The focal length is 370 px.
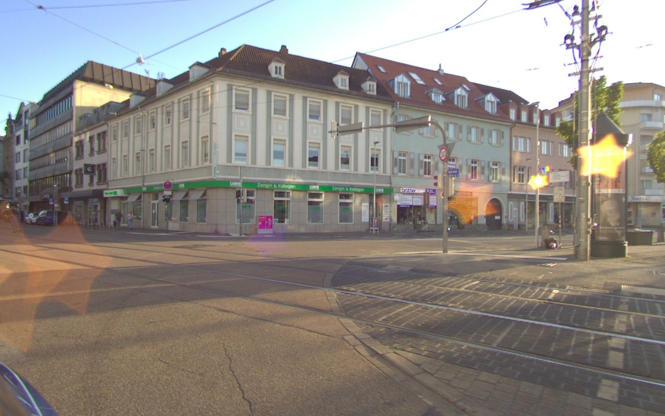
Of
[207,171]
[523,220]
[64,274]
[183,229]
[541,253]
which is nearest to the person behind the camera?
[64,274]

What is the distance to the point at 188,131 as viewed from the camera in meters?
28.7

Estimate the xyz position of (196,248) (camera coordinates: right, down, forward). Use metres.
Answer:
(-5.51, 1.59, 14.90)

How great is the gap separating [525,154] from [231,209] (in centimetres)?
3232

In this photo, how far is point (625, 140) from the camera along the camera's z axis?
44.5ft

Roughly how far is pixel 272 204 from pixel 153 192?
40.9ft

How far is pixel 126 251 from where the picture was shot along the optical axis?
43.2ft

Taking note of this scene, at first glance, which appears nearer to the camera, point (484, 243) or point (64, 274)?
point (64, 274)

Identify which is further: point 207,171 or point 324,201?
point 324,201

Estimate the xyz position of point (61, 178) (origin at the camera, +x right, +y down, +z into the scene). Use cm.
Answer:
(-3765, -398, 5045)

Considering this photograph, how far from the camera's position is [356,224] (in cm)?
3132

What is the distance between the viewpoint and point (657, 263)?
1184 centimetres

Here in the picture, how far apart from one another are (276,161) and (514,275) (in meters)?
22.0

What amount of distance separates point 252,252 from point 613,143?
44.7 ft

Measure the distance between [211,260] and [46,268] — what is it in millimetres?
3975

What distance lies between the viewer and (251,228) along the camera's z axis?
2723 cm

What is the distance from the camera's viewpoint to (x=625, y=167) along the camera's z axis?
45.2ft

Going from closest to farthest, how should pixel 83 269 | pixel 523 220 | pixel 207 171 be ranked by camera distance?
pixel 83 269 → pixel 207 171 → pixel 523 220

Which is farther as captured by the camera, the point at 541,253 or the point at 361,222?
the point at 361,222

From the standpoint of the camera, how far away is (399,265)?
33.9 ft

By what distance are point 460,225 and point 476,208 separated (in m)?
2.45

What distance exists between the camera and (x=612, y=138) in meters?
13.7

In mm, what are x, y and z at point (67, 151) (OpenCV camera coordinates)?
(-35425, -7323, 48549)
